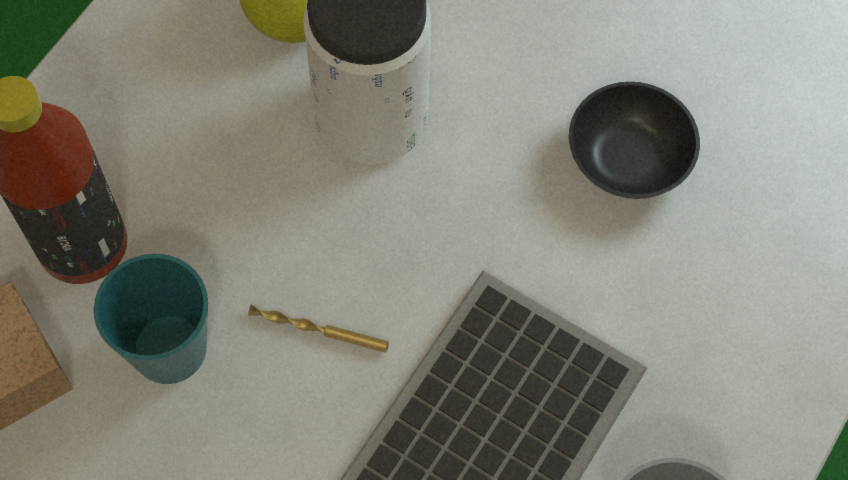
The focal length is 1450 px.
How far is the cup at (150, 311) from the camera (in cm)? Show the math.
Actual span ≈ 8.4 cm
Edge pixels: (150, 254), (150, 379)
Span in pixels = 379 − 254 = 125 px
Depth = focal length × actual span / span in pixels = 1450 × 8.4 / 125 = 97.4 cm
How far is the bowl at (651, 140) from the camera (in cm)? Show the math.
Actual span ≈ 9.2 cm
Edge pixels: (569, 140), (699, 140)
Span in pixels = 699 − 569 = 130 px
Depth = focal length × actual span / span in pixels = 1450 × 9.2 / 130 = 102.6 cm
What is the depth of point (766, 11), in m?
1.10
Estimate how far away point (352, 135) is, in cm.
100.3
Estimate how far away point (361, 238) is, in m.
1.02
